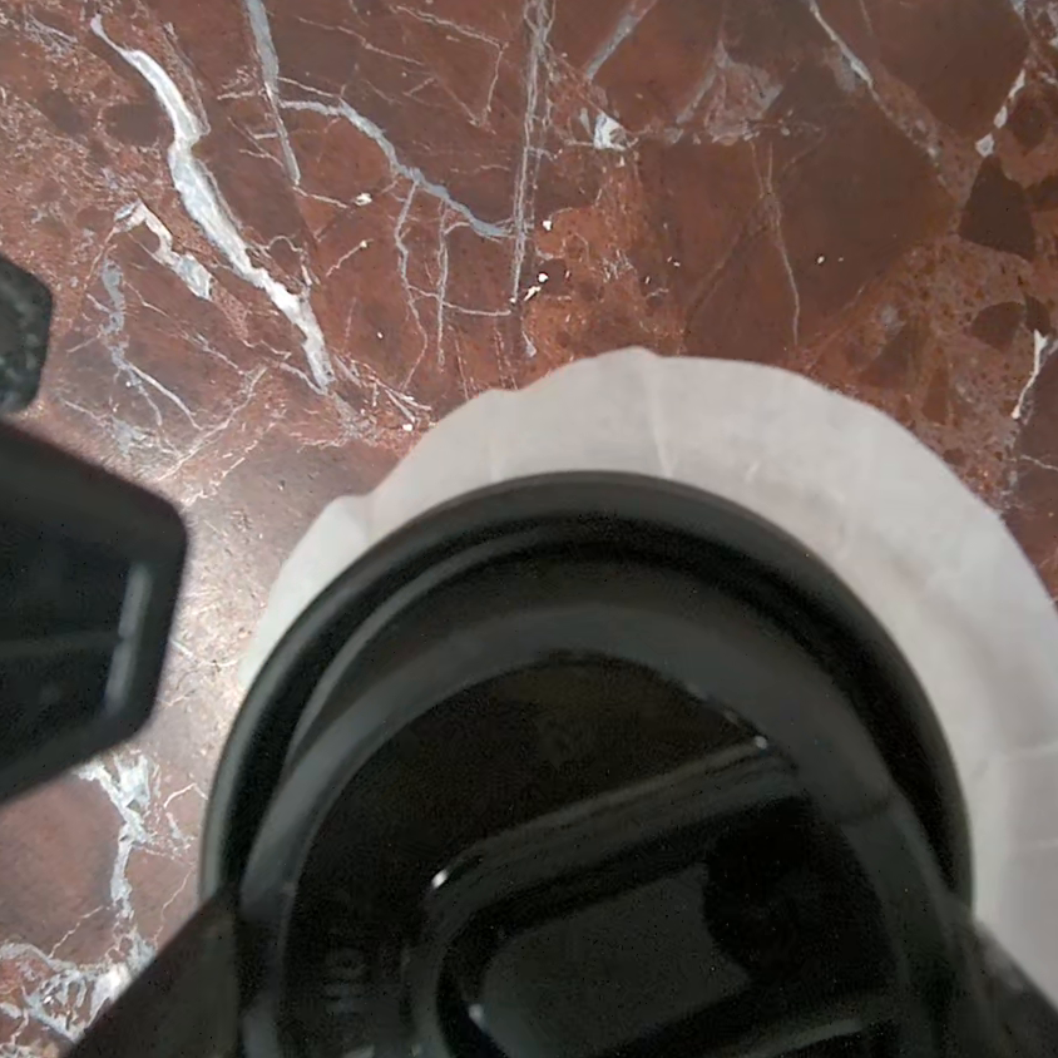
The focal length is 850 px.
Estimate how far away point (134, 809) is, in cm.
27.4
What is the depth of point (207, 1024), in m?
0.078
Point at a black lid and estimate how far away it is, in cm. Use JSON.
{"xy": [587, 822], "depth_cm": 8.4}
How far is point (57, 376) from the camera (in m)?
0.267
